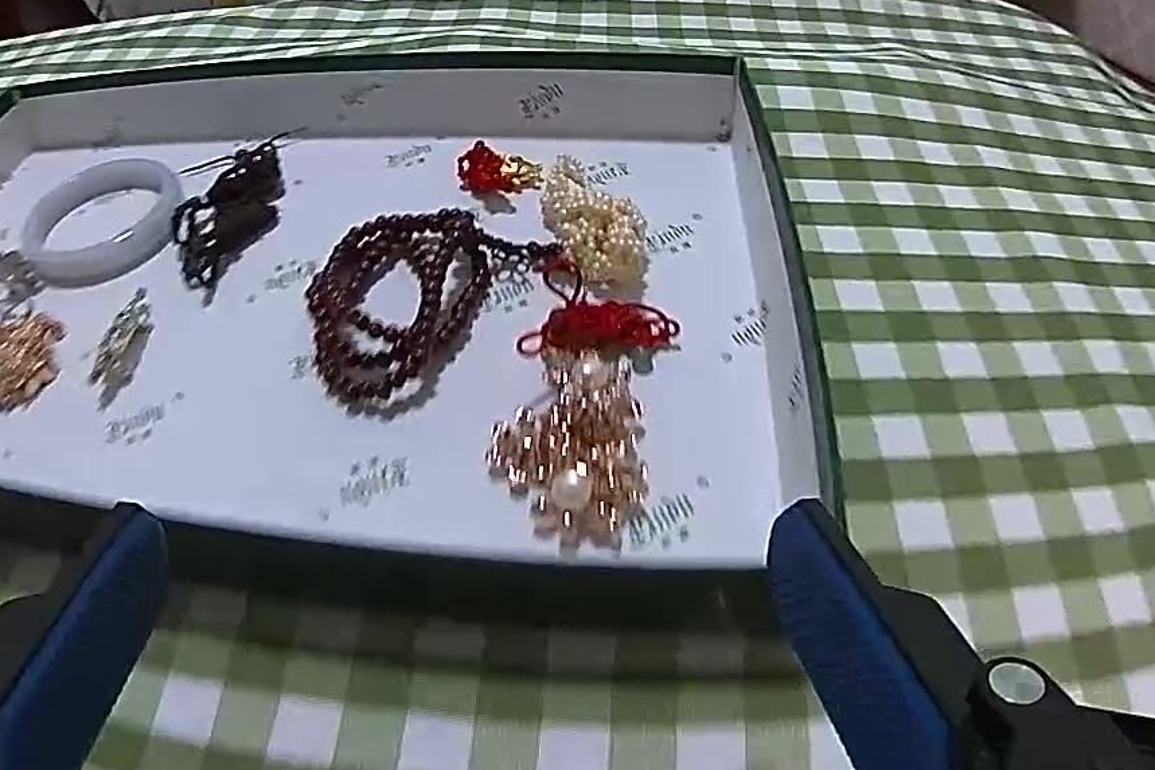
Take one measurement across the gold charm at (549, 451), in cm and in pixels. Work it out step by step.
True size ~ 3.8 cm
Endpoints: (488, 454), (637, 449)
Apparent size = sqrt((637 - 488)**2 + (454 - 449)**2) = 149 px
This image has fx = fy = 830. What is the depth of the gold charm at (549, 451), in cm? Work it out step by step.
Depth = focal length * true size / apparent size = 830 * 3.8 / 149 = 21.2 cm
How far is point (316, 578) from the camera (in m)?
0.172
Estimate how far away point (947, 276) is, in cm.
24.7
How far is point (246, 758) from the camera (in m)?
0.155
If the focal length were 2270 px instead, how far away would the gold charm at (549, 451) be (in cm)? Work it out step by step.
Depth = focal length * true size / apparent size = 2270 * 3.8 / 149 = 57.9 cm
